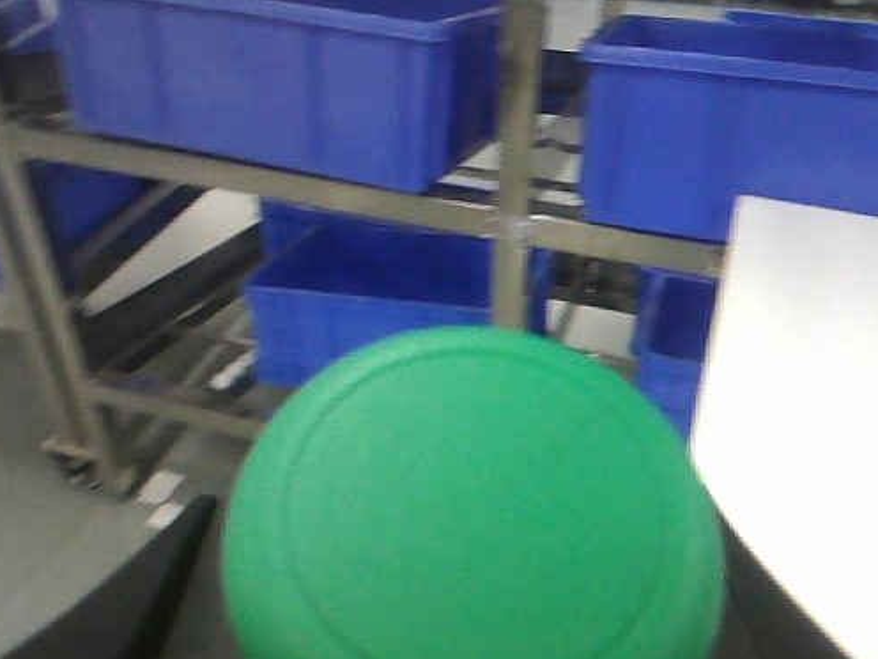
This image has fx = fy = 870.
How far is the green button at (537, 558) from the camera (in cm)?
7.6
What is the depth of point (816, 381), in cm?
59.3
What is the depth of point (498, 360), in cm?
8.6
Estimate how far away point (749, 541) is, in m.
0.48
